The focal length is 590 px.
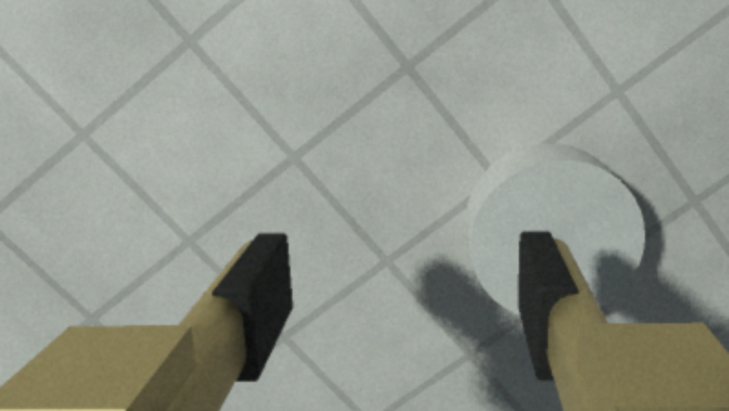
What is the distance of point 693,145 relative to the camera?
208mm

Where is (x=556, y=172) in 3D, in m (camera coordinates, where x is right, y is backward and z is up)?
(0.065, -0.193, 0.011)

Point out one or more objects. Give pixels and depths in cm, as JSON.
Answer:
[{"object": "cylinder", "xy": [559, 207], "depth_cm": 19.8}]

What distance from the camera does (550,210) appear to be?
198mm

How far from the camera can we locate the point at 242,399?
26.5 cm

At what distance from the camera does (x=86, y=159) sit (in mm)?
232

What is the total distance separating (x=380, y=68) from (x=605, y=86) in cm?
8.2

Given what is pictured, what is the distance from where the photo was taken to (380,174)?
22.3 centimetres

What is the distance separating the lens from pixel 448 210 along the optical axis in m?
0.226

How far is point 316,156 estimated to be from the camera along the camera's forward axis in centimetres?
22.3

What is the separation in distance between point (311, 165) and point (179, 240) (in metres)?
0.060

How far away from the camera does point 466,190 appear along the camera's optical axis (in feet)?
0.730

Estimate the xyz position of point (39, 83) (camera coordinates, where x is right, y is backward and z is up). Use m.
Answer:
(-0.115, -0.223, 0.044)
